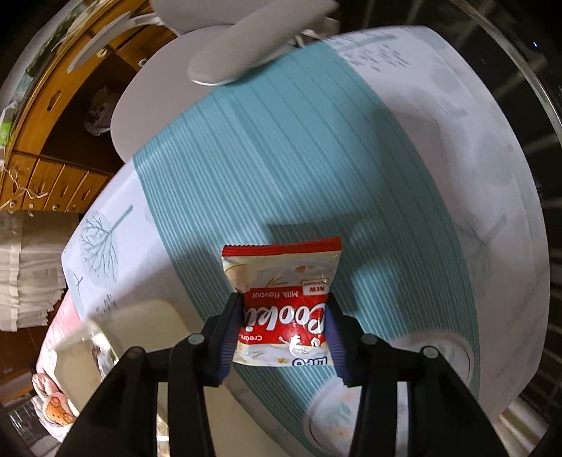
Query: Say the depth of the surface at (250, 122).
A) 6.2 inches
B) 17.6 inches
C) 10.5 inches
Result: A
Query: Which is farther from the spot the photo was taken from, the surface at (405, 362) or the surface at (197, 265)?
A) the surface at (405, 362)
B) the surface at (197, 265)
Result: B
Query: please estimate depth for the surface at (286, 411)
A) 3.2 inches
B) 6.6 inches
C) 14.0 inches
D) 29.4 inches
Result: B
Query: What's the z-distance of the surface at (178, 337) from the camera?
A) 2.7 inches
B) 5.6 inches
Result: B
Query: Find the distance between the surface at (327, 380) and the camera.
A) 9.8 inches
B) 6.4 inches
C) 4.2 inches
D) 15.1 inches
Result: B
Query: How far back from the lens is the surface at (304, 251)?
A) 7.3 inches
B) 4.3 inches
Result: B
